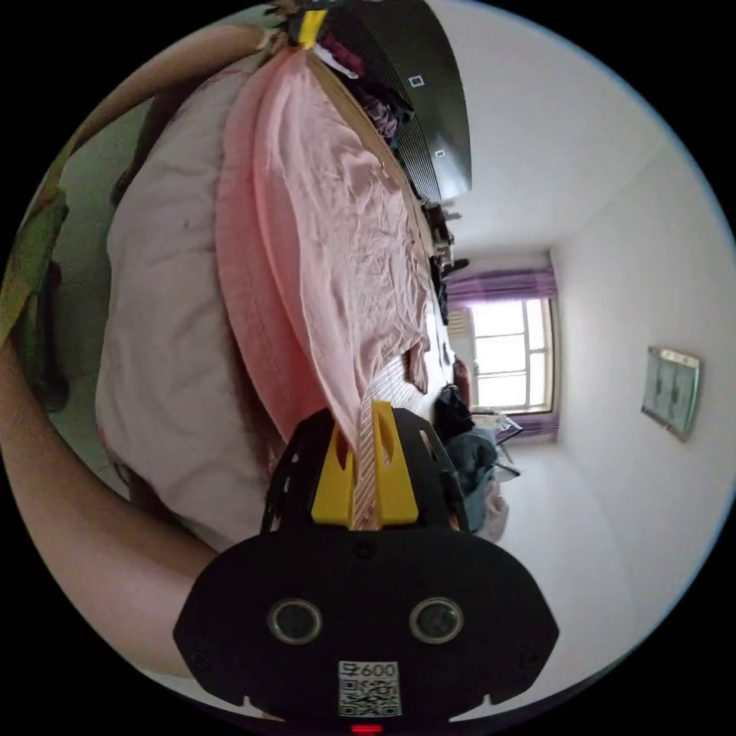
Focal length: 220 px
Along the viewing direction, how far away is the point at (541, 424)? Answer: roughly 5.365m
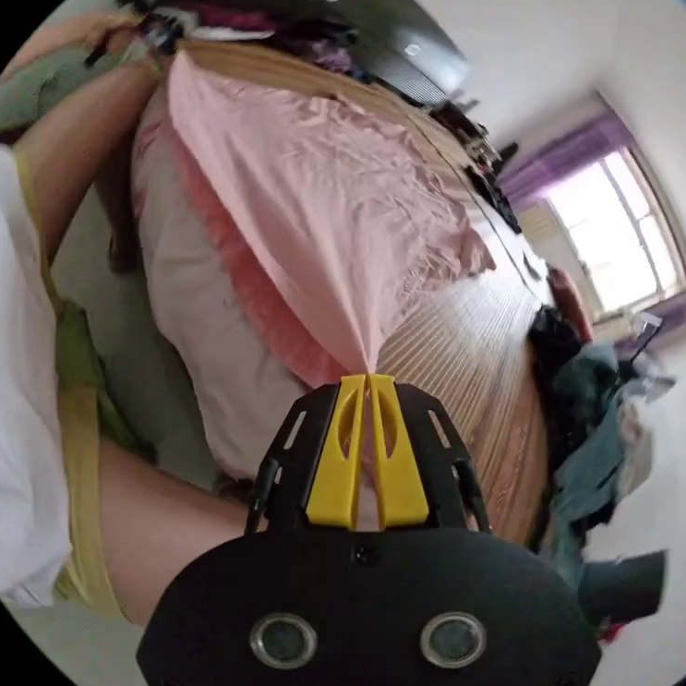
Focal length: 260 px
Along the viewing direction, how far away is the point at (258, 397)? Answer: roughly 0.366m
